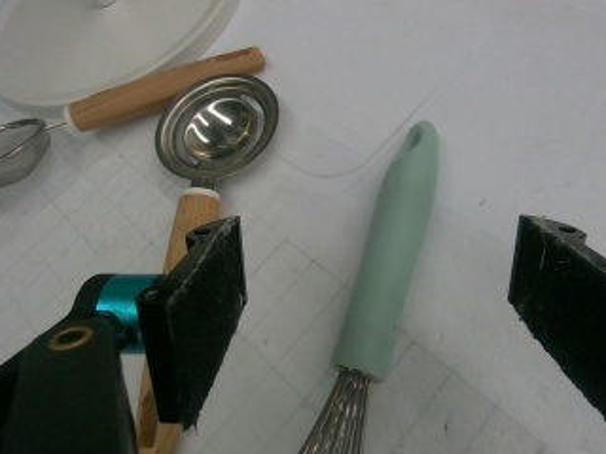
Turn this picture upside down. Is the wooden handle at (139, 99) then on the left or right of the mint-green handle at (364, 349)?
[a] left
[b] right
b
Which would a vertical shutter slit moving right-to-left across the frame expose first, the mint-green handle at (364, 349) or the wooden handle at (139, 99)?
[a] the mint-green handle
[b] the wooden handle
a
